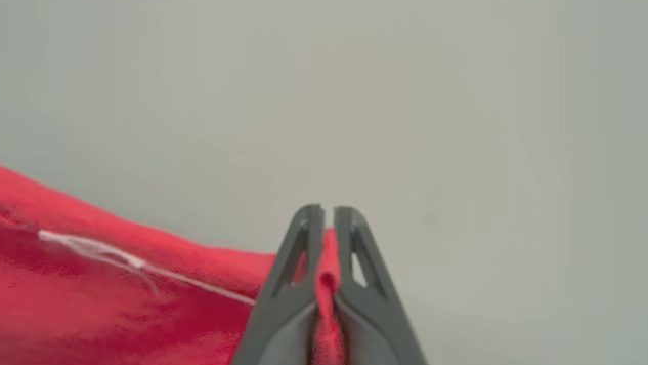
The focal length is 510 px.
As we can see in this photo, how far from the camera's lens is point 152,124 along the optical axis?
1.755 ft

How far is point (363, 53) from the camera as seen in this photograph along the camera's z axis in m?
0.426

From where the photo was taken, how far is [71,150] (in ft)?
1.957

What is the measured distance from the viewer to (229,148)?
512 mm

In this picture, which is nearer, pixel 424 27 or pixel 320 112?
pixel 424 27

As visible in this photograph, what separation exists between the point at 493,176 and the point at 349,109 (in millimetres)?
137

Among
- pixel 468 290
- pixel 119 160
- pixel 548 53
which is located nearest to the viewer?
pixel 548 53

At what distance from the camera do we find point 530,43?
38.2 centimetres

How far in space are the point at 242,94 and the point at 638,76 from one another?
327 millimetres

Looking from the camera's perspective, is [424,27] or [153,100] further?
[153,100]

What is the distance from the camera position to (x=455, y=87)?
0.413 meters

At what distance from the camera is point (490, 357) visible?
1.699 feet

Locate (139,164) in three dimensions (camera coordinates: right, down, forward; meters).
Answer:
(-0.209, -0.021, 0.565)

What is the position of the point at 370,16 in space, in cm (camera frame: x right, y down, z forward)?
(3.7, -13.5, 41.0)

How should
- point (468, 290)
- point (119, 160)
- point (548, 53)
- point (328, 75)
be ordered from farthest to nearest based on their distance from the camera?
point (119, 160) > point (468, 290) > point (328, 75) > point (548, 53)

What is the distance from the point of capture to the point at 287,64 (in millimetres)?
452

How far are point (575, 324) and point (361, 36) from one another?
1.071 ft

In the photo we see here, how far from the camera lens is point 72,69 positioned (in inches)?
21.23

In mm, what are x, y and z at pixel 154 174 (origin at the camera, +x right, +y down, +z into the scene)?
(-193, -9, 565)

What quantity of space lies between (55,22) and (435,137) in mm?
410

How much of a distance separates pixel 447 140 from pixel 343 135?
0.306ft

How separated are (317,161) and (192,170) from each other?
0.487 feet

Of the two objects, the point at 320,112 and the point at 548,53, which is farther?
the point at 320,112
